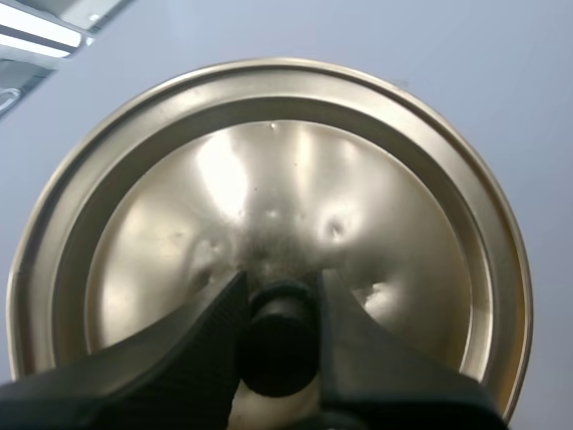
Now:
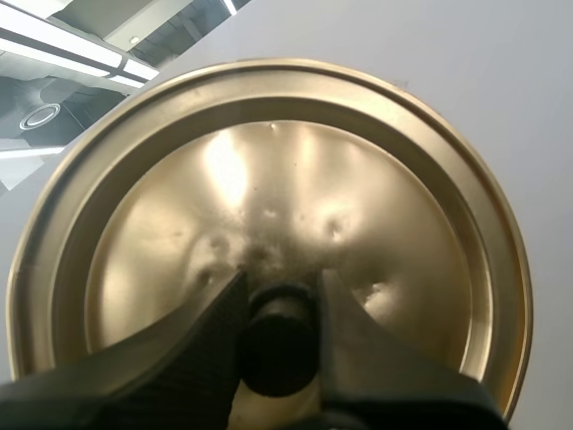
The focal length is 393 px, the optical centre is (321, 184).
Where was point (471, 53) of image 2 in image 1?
[435, 3]
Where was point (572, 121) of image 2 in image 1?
[541, 71]
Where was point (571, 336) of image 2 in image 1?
[544, 288]
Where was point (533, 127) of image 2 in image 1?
[502, 79]
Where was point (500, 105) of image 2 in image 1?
[467, 57]
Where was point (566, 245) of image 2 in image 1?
[538, 198]
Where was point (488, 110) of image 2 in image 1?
[455, 63]
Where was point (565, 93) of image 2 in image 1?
[533, 42]
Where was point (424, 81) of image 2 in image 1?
[387, 35]
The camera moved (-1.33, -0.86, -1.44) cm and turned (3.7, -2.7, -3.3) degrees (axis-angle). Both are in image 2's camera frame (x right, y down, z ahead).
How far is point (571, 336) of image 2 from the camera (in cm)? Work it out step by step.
Same point in image 1: (544, 288)
Lens distortion: small
Without the rotation = (544, 288) rotated by (-3.7, 2.7, 3.3) degrees = (567, 333)
Parallax in x = 567 − 571 = -4 px, too small to triangulate
Estimated depth ≈ 34.7 cm
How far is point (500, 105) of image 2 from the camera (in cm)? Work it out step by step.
Same point in image 1: (467, 57)
Lens distortion: small
Without the rotation = (467, 57) rotated by (-3.7, 2.7, 3.3) degrees = (492, 91)
Parallax in y = 91 − 105 = -14 px
Pixels from centre = 91 − 184 = -93 px
Depth = (focal length × move down − pixels from centre × move ahead) ÷ parallax = (393 × (-0.86) − (-93) × (-1.44)) ÷ (-14) = (-337.98 − 133.92) ÷ (-14) = -471.9 ÷ (-14) = 33.7 cm
